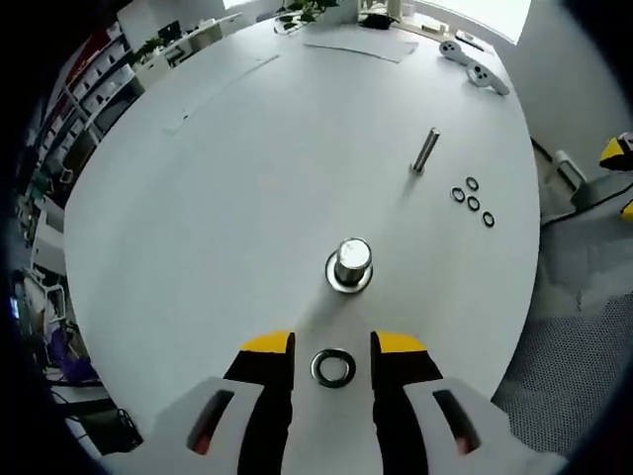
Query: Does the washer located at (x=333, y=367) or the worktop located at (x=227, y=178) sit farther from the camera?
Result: That's the worktop.
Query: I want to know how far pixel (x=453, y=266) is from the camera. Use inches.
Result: Close to 6.7 inches.
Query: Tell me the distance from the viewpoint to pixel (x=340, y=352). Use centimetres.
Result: Close to 15.1 centimetres.
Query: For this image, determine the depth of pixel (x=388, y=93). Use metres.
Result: Roughly 0.254 metres.
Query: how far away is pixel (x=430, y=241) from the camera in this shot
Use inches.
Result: That's 7.0 inches.
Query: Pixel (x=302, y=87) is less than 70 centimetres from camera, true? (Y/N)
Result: Y
